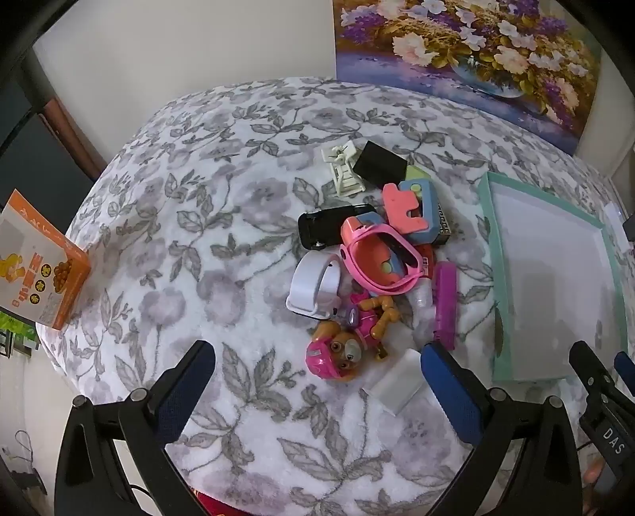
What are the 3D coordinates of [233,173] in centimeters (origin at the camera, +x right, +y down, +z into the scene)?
(-11.0, -13.1, 29.0)

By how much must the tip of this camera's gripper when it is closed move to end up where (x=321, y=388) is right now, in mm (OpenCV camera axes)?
(4, 59, 51)

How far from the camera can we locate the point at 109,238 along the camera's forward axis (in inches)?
11.07

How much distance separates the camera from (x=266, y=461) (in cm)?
15.8

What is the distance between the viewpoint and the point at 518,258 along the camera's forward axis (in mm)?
204

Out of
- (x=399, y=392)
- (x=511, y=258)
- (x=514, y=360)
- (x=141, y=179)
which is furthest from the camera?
(x=141, y=179)

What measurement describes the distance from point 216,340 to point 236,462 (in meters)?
0.116

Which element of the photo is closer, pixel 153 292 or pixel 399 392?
pixel 399 392

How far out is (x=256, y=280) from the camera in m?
0.226

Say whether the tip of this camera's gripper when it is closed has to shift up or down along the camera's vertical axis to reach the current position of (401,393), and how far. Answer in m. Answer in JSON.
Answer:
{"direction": "down", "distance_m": 0.044}

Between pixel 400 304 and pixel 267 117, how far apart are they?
36.0cm

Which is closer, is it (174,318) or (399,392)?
(399,392)

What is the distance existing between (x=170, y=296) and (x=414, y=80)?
0.549m

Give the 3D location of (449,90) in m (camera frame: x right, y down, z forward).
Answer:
(0.264, -0.363, 0.330)

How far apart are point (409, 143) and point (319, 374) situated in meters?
0.309

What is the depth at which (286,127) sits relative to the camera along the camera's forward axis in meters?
0.328

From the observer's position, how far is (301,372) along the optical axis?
18.9 centimetres

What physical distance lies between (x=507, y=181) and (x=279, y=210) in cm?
28.4

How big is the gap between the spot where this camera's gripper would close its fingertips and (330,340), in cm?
4.2

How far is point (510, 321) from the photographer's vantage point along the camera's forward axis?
18.0cm

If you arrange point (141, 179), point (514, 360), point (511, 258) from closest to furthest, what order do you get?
1. point (514, 360)
2. point (511, 258)
3. point (141, 179)

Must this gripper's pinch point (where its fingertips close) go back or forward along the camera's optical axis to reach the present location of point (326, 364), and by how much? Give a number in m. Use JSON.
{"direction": "forward", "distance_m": 0.026}

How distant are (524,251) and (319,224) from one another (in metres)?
0.241

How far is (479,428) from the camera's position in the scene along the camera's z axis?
2.12 inches

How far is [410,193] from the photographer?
0.210m

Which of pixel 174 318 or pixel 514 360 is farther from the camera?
pixel 174 318

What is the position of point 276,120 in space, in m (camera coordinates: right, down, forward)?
(-0.065, -0.249, 0.340)
